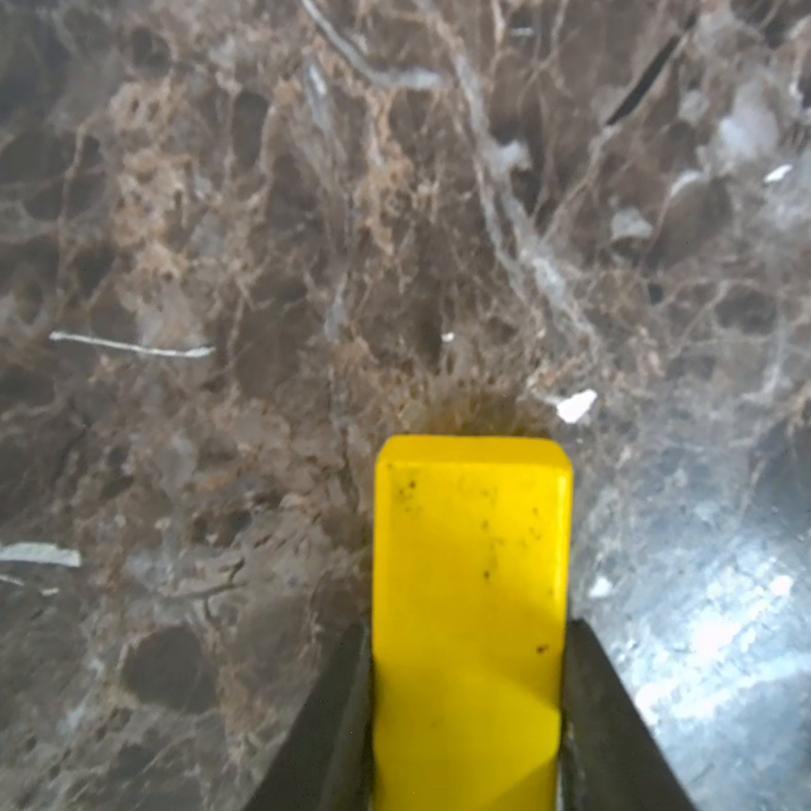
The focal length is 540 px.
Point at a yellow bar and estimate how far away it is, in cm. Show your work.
Position in the image: (475, 499)
Endpoints: (373, 630), (563, 635)
Size in pixels = sqrt((563 - 373)**2 + (635 - 630)**2) = 190 px
Real size ~ 2.9 cm
Distance = focal length * real size / size in pixels = 540 * 2.9 / 190 = 8.2 cm
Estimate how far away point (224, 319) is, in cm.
9.3
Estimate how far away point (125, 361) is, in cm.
9.4
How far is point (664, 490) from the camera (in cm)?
9.6
